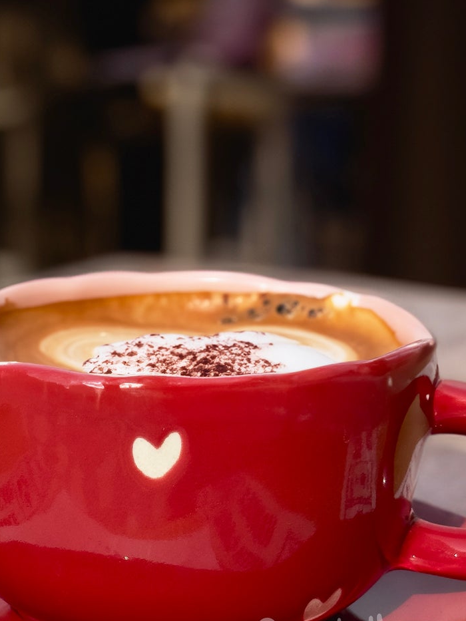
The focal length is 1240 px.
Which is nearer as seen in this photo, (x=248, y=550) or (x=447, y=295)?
(x=248, y=550)

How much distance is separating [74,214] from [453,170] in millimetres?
1259

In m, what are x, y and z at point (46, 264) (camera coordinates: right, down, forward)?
(-0.51, -0.13, 3.42)

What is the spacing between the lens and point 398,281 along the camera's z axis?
8.46ft

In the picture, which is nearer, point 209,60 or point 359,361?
point 359,361

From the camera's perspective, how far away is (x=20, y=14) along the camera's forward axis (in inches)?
123

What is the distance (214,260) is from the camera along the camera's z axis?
3.23 metres

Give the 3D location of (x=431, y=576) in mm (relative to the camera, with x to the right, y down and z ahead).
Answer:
(69, 92, 429)

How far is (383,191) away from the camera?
2.56 m

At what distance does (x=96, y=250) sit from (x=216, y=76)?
2.59ft

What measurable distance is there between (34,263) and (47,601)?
300cm

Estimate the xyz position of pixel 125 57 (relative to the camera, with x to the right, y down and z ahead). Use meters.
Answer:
(-0.28, -0.65, 3.28)

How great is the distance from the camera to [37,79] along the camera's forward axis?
318 cm

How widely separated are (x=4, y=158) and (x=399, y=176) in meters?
1.18

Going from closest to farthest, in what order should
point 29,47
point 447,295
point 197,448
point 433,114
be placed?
point 197,448 < point 447,295 < point 433,114 < point 29,47

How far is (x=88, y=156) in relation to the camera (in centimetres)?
346

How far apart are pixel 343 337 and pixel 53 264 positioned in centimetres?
309

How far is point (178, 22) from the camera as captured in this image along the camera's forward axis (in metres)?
3.35

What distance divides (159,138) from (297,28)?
0.47 m

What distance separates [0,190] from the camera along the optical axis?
3.30 metres

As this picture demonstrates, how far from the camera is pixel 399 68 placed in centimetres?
254

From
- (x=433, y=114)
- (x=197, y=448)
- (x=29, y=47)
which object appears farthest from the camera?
(x=29, y=47)

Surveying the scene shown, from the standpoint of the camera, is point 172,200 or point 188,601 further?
point 172,200
